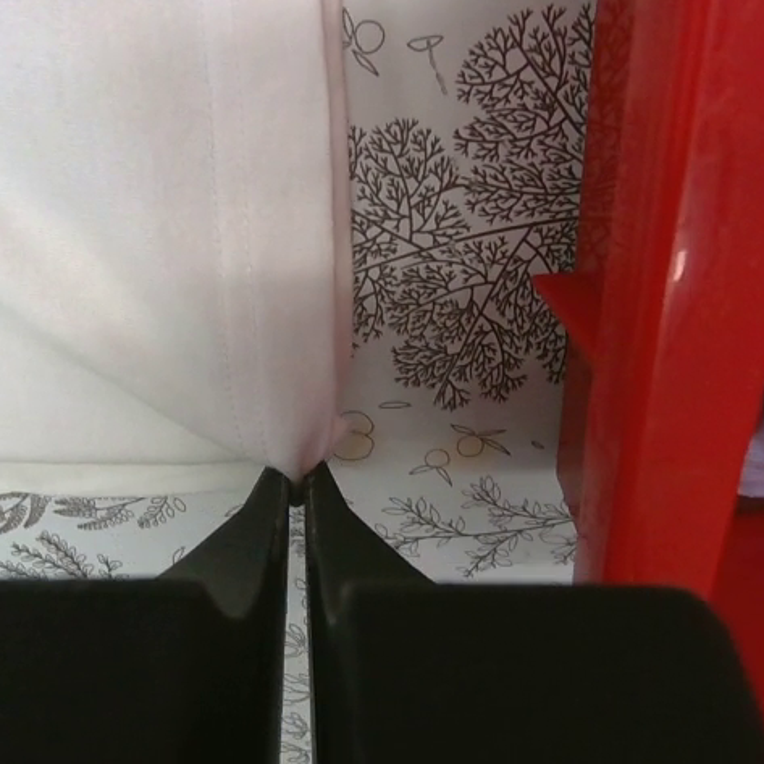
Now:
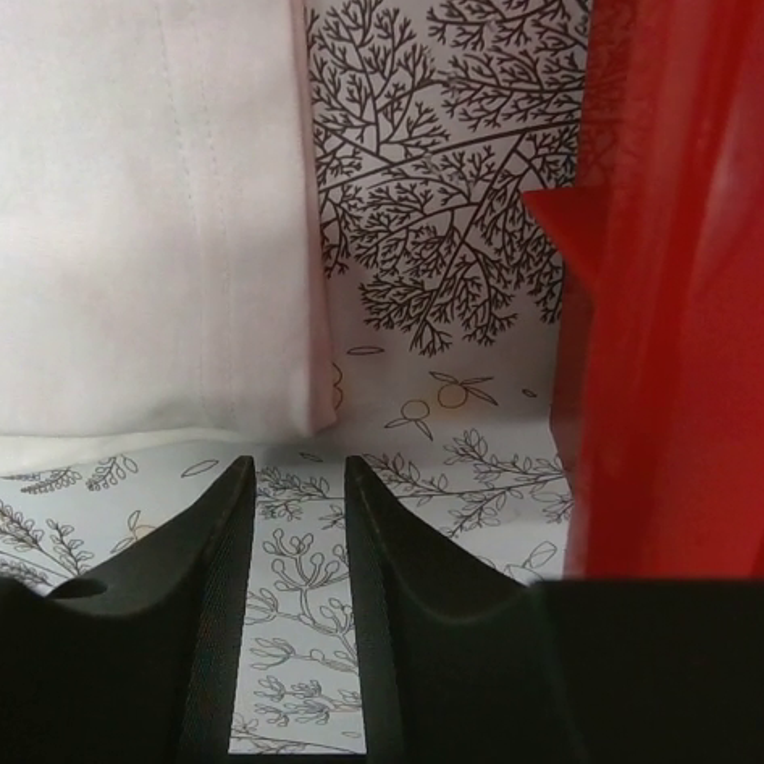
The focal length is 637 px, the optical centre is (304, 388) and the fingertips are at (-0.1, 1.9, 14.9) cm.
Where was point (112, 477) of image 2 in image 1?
[162, 515]
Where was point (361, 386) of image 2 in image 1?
[390, 437]
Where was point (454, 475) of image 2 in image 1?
[471, 518]
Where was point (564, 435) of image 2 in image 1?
[569, 482]
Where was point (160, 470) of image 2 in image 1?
[206, 510]
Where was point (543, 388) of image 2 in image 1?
[550, 440]
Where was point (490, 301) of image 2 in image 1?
[503, 363]
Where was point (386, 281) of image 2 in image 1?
[415, 346]
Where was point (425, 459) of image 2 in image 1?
[445, 503]
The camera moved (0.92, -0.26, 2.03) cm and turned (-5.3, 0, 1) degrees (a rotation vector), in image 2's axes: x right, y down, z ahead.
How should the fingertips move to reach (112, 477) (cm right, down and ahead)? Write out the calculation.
Match in image 1: (162, 515)
Lens distortion: small
With the camera's turn undone = (162, 515) rotated by (5.3, 0, -1) degrees = (166, 457)
Shift in x = 166 − 112 = 54 px
Pixels from centre = 166 − 304 = -138 px
Depth = (focal length × move right − pixels from centre × move ahead) ÷ shift = (637 × 0.92 − (-138) × 2.03) ÷ 54 = (586.04 − (-280.14)) ÷ 54 = 866.18 ÷ 54 = 16.0 cm
Right of the camera = (x − centre x) × depth ÷ focal length = (112 − 304) × 16.0 ÷ 637 = -4.8 cm
Down from the camera = (y − centre y) × depth ÷ focal length = (477 − 388) × 16.0 ÷ 637 = 2.2 cm
Offset = (right, down, depth) − fingertips = (-4.8, 2.2, 16.0) − (-0.1, 1.9, 14.9) = (-4.7, 0.3, 1.1) cm
Between the fingers? maybe
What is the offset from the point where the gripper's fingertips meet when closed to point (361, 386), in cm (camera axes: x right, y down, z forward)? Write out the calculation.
Match in image 1: (390, 437)
Lens distortion: small
With the camera's turn undone = (390, 437) rotated by (5.3, 0, -1) degrees = (390, 376)
Shift in x = 390 − 361 = 29 px
Pixels from centre = 390 − 304 = 86 px
Depth = (focal length × move right − pixels from centre × move ahead) ÷ shift = (637 × 0.92 − 86 × 2.03) ÷ 29 = (586.04 − 174.58) ÷ 29 = 411.46 ÷ 29 = 14.2 cm
Right of the camera = (x − centre x) × depth ÷ focal length = (361 − 304) × 14.2 ÷ 637 = 1.3 cm
Down from the camera = (y − centre y) × depth ÷ focal length = (386 − 388) × 14.2 ÷ 637 = 0.0 cm
Offset = (right, down, depth) − fingertips = (1.3, 0.0, 14.2) − (-0.1, 1.9, 14.9) = (1.4, -1.9, -0.7) cm
Between the fingers? no
